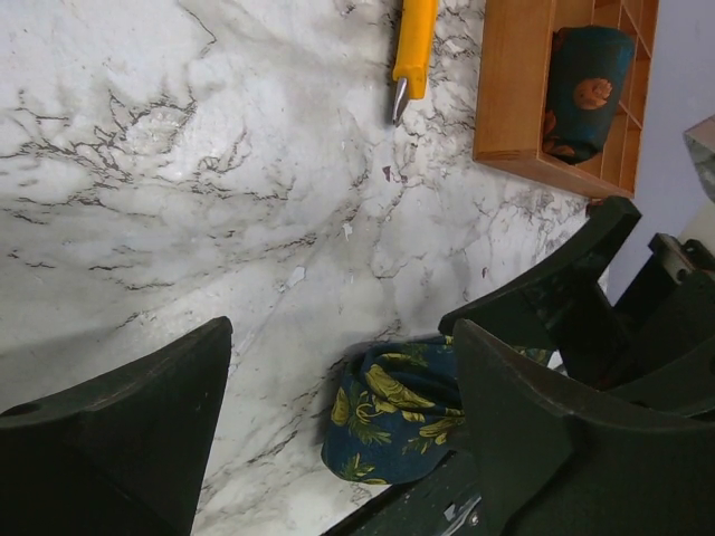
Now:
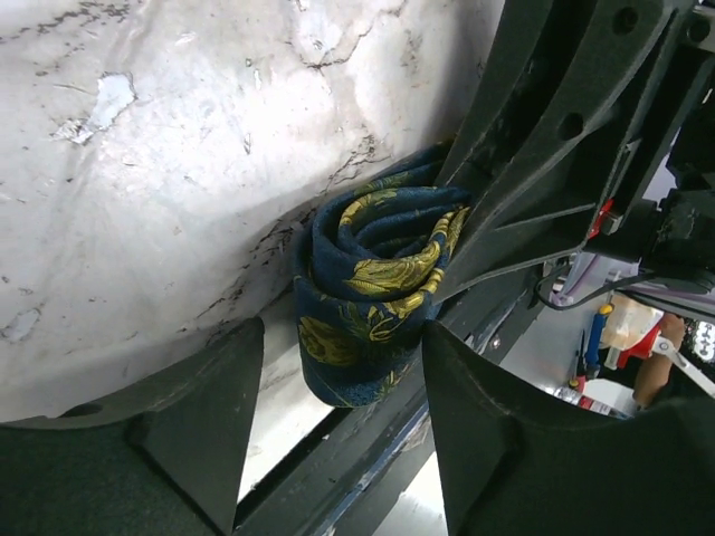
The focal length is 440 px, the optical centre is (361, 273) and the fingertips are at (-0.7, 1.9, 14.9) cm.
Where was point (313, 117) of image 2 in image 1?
[372, 303]
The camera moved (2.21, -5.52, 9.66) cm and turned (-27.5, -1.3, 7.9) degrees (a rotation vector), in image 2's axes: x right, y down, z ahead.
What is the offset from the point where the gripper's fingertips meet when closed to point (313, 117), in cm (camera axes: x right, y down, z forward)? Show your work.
Same point in image 1: (372, 303)
Lens distortion: small
With the camera's turn undone = (372, 303) rotated by (27.5, 1.3, -7.9) degrees = (372, 79)
Shift in x = 372 - 313 = 59 px
Pixels from centre = 372 - 361 = 11 px
Depth = (focal length * move right - pixels from centre * move ahead) / shift = (440 * 2.21 - 11 * 9.66) / 59 = (972.4 - 106.26) / 59 = 866.14 / 59 = 14.7 cm
Right of the camera = (x - centre x) * depth / focal length = (313 - 361) * 14.7 / 440 = -1.6 cm
Down from the camera = (y - centre y) * depth / focal length = (117 - 273) * 14.7 / 440 = -5.2 cm
From the fingertips = (right, down, depth) - fingertips = (-1.6, -5.2, 14.7) - (-0.7, 1.9, 14.9) = (-0.9, -7.1, -0.2) cm
Is that point where the fingertips would close? no
